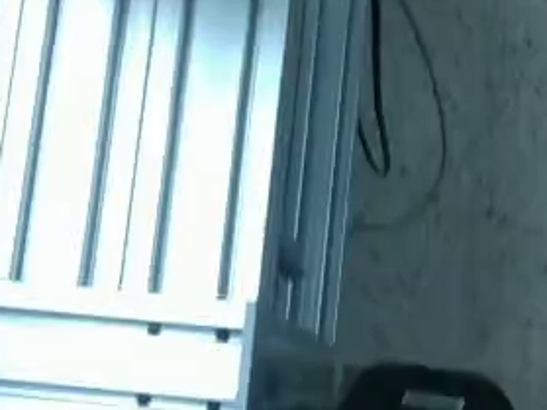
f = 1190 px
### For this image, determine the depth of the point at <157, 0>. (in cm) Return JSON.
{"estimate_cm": 56}

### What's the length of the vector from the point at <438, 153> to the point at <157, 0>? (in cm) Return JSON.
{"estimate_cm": 100}

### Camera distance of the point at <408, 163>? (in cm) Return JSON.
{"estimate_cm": 152}

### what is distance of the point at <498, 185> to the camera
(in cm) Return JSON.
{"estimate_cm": 151}

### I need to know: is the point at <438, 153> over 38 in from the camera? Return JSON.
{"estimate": true}

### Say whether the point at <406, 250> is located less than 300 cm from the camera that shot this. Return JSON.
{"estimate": true}

